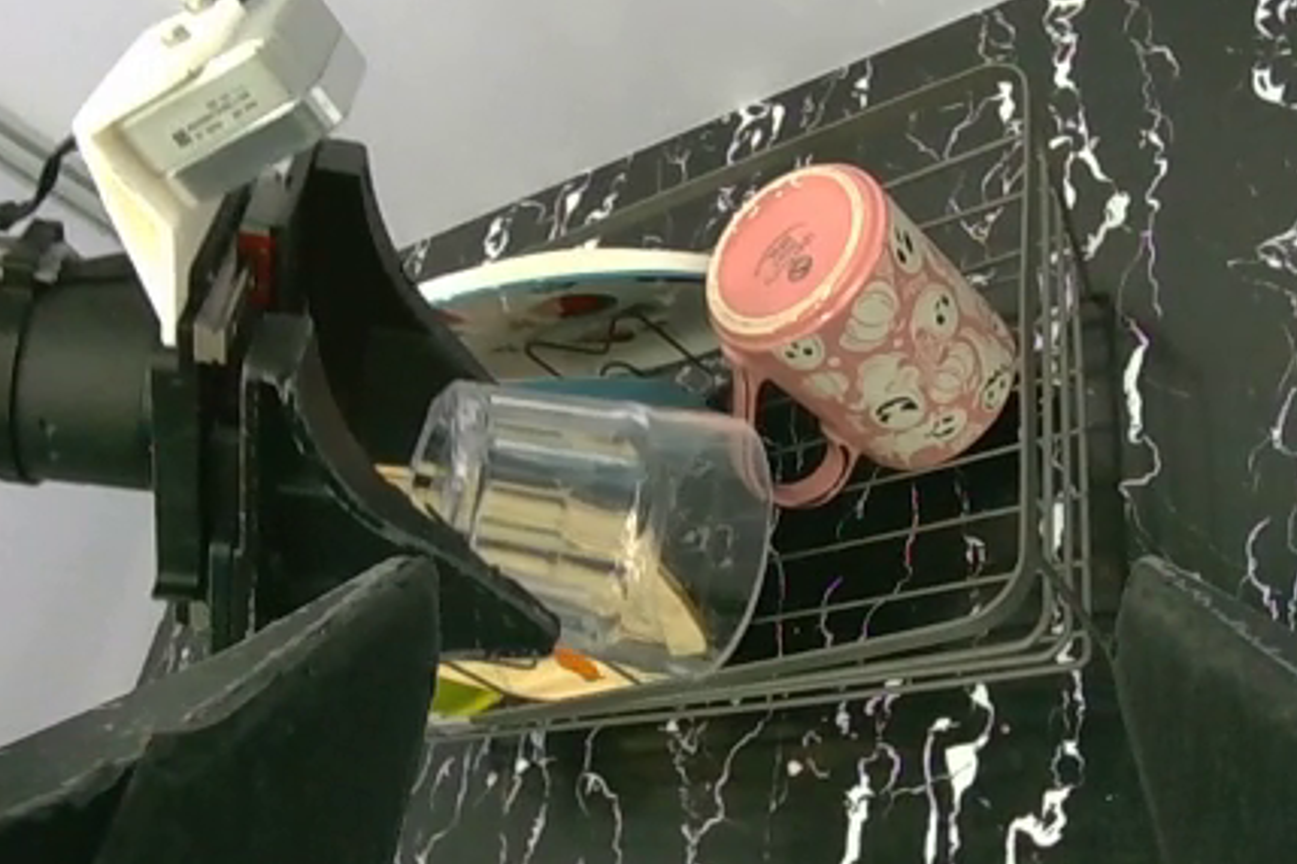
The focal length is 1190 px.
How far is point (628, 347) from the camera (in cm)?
62.1
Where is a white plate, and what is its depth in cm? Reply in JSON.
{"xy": [580, 341], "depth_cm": 60.8}
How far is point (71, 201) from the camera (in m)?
0.907
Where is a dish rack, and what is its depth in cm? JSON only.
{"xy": [959, 571], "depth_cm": 51.8}
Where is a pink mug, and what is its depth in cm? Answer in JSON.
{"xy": [837, 304], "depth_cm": 44.2}
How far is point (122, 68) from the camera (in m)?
0.241
